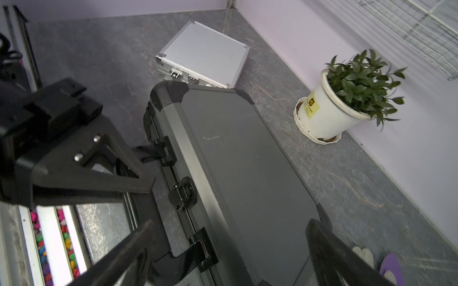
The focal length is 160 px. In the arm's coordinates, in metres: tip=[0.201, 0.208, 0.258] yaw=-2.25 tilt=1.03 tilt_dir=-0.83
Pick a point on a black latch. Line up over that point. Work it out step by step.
Black latch: pixel (200, 247)
Where the gripper would land: (209, 236)
Gap right in the image: about -0.007 m
Gap up in the image: about -0.010 m
Image right, in the arm's axes = (cos(yaw), sin(yaw)) = (cos(-2.25), sin(-2.25)) = (-0.628, -0.778)
Image up, in the arm's axes = (-sin(yaw), cos(yaw)) = (0.778, -0.628)
Move = gap right * image right + gap up * image up = -0.007 * (-0.628, -0.778) + (-0.010) * (0.778, -0.628) = (-0.003, 0.012) m
Goal = tip + move = (0.201, 0.208) + (-0.003, 0.012) = (0.198, 0.220) m
Distance to move = sqrt((-0.003)^2 + 0.012^2) = 0.012 m
Lined up before moving (within 0.02 m)? 0.012 < 0.02, so yes
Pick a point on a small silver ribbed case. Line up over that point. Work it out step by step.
Small silver ribbed case: pixel (205, 62)
Where the gripper would land: (209, 236)
Gap right in the image: about -0.028 m
Gap up in the image: about 0.381 m
Image right, in the arm's axes = (cos(yaw), sin(yaw)) = (cos(-2.25), sin(-2.25)) = (-0.628, -0.778)
Image up, in the arm's axes = (-sin(yaw), cos(yaw)) = (0.778, -0.628)
Move = gap right * image right + gap up * image up = -0.028 * (-0.628, -0.778) + 0.381 * (0.778, -0.628) = (0.314, -0.217) m
Goal = tip + move = (0.201, 0.208) + (0.314, -0.217) = (0.515, -0.009) m
Distance to move = sqrt(0.314^2 + (-0.217)^2) = 0.382 m
Lined up before moving (within 0.02 m)? 0.382 >= 0.02, so no
